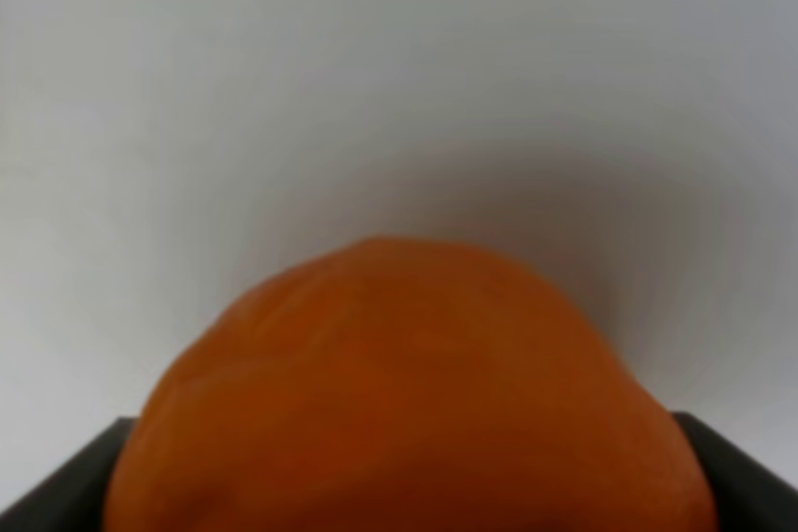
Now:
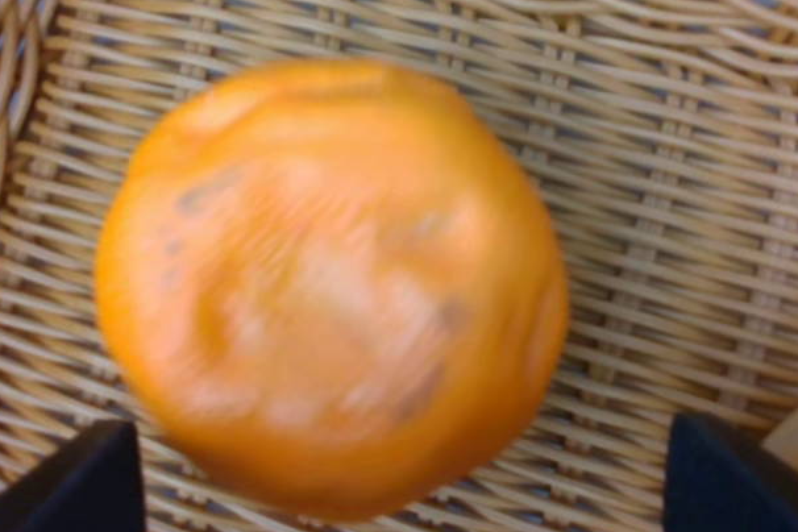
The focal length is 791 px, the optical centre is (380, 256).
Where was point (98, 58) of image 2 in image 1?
out of view
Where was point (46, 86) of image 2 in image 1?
out of view
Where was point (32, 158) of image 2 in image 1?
out of view
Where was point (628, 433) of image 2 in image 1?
out of view
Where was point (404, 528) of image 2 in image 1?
out of view
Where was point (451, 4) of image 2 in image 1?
out of view
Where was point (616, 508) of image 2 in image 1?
out of view
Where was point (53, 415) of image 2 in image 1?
out of view
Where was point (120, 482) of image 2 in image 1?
on the gripper
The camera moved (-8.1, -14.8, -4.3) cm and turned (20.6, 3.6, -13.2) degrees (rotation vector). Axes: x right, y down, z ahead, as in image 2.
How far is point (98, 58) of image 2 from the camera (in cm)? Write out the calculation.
Same point in image 1: out of view, so can't triangulate
Depth by eye ≈ 17.1 cm
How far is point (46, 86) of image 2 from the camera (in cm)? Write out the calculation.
Same point in image 1: out of view, so can't triangulate
Depth by eye ≈ 17.1 cm
